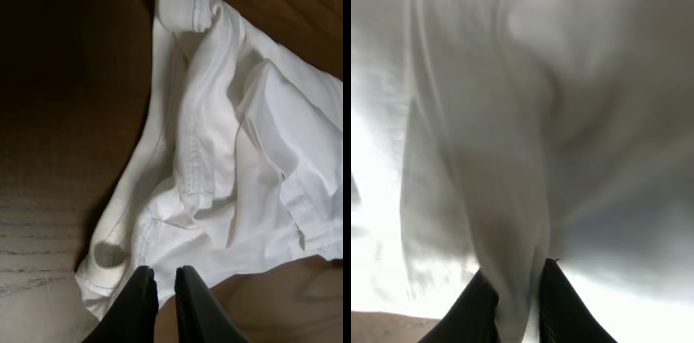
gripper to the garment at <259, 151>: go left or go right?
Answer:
right
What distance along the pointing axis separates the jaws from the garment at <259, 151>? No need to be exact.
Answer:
around 11 cm
